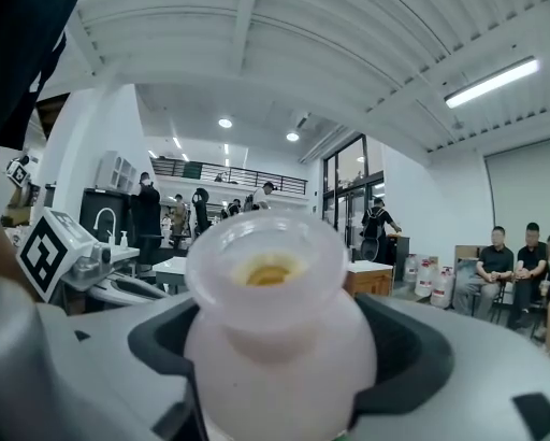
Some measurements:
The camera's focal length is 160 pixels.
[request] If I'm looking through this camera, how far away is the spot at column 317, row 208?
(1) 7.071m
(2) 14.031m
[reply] (1)
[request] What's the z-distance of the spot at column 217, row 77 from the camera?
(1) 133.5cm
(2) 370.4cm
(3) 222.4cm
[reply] (1)
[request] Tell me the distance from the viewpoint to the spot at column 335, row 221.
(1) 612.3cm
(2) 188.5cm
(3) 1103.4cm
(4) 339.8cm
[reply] (1)
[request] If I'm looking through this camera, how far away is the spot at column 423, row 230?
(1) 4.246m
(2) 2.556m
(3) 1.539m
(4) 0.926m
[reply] (2)
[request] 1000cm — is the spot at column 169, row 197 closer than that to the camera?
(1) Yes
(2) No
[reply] (1)
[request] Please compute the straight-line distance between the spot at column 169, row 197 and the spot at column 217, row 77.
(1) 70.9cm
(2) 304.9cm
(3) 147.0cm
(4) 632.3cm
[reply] (4)
